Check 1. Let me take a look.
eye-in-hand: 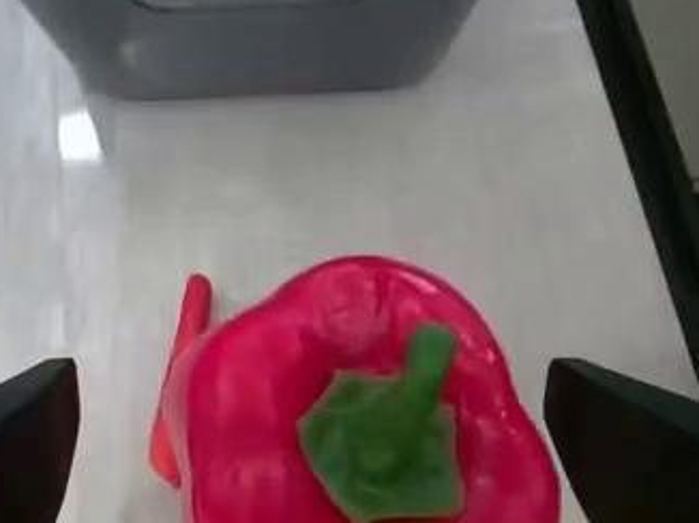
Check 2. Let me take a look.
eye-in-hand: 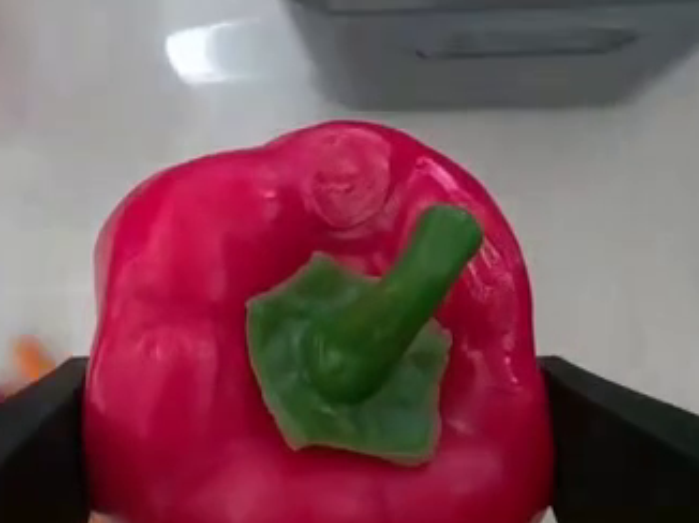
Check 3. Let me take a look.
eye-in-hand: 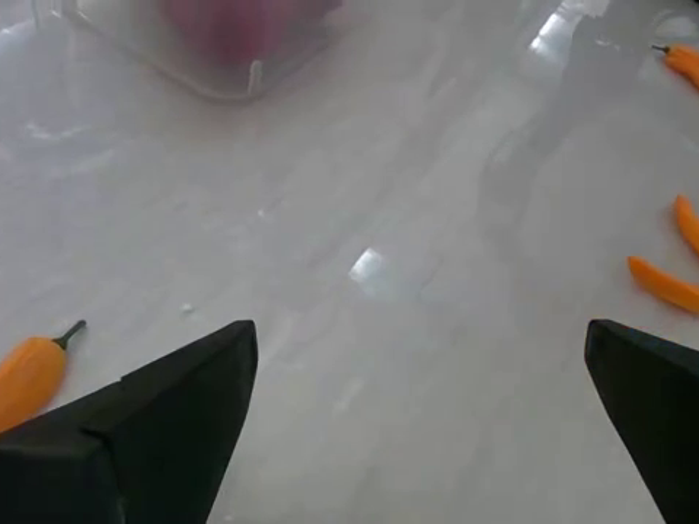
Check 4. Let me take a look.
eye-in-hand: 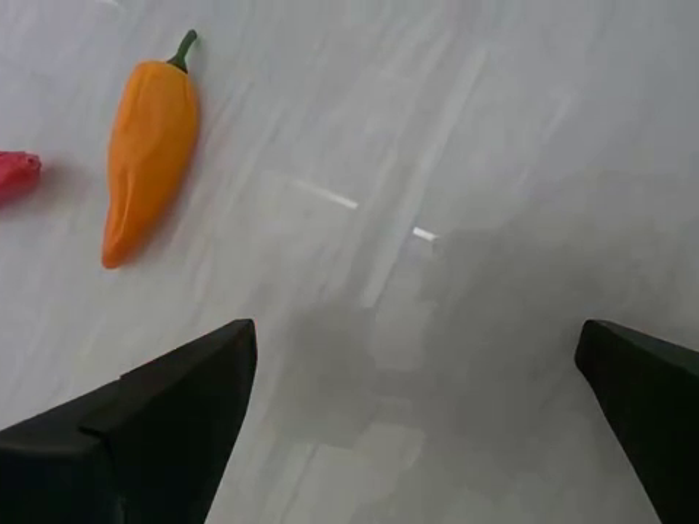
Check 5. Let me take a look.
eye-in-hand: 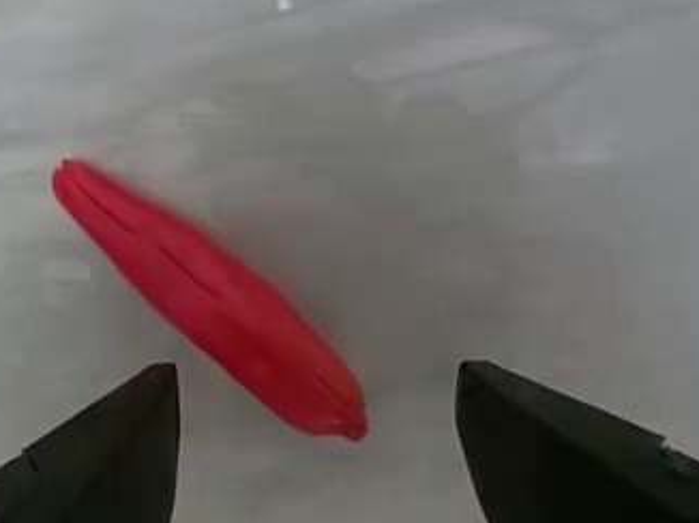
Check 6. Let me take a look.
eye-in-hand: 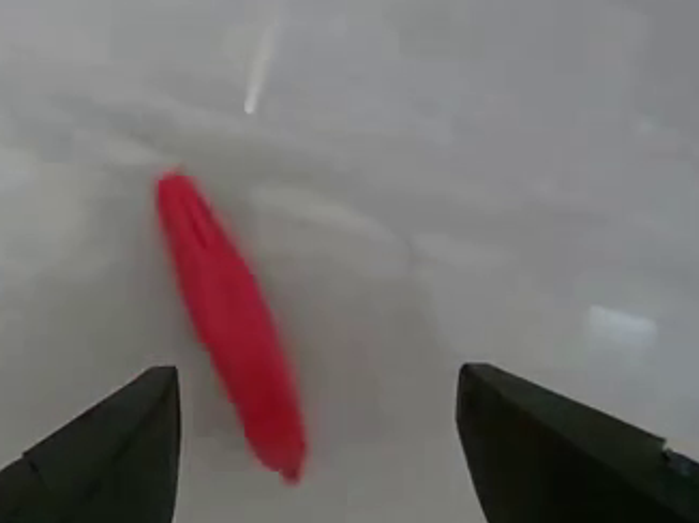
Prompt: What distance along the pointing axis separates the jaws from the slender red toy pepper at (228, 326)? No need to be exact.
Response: 21 millimetres from the fingertips.

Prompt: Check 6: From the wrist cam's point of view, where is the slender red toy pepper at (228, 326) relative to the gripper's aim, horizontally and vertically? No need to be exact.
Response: 14 millimetres to the left and 4 millimetres up should do it.

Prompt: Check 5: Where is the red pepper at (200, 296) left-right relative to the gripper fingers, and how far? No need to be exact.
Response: Close to 18 millimetres to the left.

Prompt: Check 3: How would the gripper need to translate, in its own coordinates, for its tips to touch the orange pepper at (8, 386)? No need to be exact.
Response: Move 125 millimetres to the left, 29 millimetres down and 27 millimetres forward.

